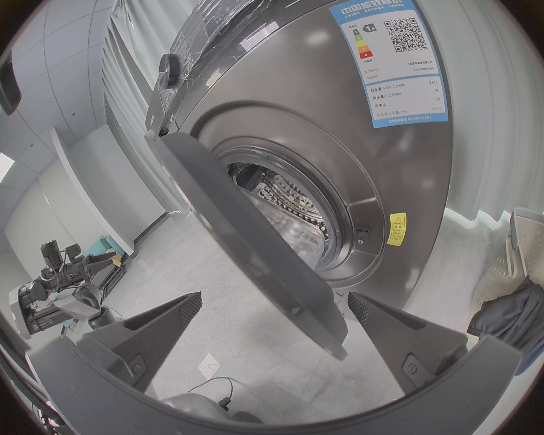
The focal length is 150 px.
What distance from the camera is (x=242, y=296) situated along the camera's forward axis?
2.514 ft

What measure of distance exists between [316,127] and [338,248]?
190mm

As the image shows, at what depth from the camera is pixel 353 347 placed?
0.39 meters

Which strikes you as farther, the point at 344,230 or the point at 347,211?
the point at 344,230

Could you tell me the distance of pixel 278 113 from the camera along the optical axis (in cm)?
14.9

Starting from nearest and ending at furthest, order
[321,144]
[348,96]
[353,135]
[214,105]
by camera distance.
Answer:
[348,96]
[353,135]
[321,144]
[214,105]

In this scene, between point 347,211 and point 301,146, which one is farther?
point 347,211

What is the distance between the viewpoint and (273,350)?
0.49 meters

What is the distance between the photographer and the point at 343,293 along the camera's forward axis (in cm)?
33.9

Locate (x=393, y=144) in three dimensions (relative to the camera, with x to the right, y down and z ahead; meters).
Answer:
(0.106, -0.064, 0.107)

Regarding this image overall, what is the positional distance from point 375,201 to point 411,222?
51mm

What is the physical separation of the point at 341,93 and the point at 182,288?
52.37 inches

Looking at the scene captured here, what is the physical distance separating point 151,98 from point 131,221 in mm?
3356

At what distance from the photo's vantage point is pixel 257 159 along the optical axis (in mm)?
218

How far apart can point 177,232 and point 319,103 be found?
2.37 m

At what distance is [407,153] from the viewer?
0.339 ft

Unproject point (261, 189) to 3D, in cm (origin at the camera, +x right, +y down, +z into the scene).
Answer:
(-4.4, -12.4, 67.4)

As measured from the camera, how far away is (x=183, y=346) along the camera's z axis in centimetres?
61.4

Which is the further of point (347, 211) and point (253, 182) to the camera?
point (253, 182)

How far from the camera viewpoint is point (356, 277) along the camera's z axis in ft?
0.88

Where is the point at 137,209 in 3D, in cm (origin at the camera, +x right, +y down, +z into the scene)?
(-271.4, -15.1, 250.5)

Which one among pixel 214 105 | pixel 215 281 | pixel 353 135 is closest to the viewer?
pixel 353 135

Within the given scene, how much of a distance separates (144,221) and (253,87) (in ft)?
11.87
